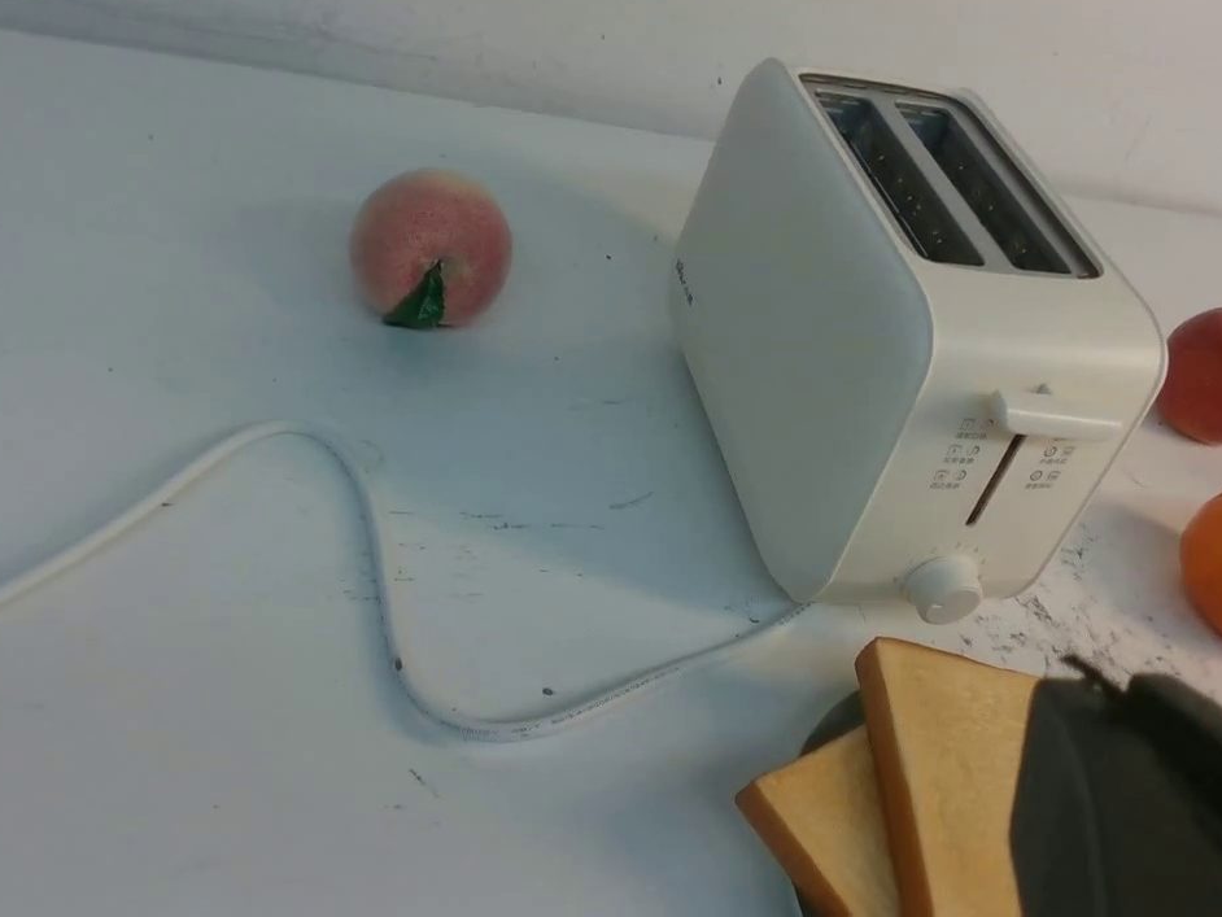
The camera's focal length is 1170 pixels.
- Would swinging the camera right bring the bread machine @ <920, 335> closer to the middle of the image?
- yes
- If a grasp were aimed at the exact centre of this view, on which side of the gripper would the bread machine @ <920, 335> be, left or right?
- right
